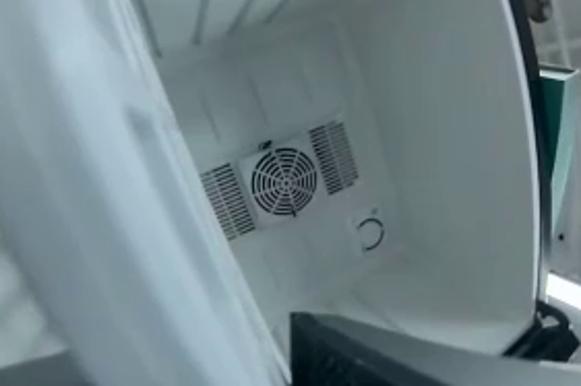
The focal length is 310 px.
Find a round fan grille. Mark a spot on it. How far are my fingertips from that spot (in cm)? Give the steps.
Where the fingertips would meet: at (294, 304), depth ≈ 11.0 cm
Round fan grille: at (286, 172), depth ≈ 35.4 cm
Ahead = object depth - fingertip depth = 35.4 - 11.0 = 24.4 cm
Right of the fingertips ≈ 0.7 cm
Down from the fingertips ≈ -4.0 cm
Straight-line distance = sqrt(ahead^2 + right^2 + down^2) = sqrt(24.4^2 + 0.7^2 + (-4.0)^2) = 24.7 cm
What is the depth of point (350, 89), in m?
0.365
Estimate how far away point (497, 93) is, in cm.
20.7
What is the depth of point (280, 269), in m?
0.378
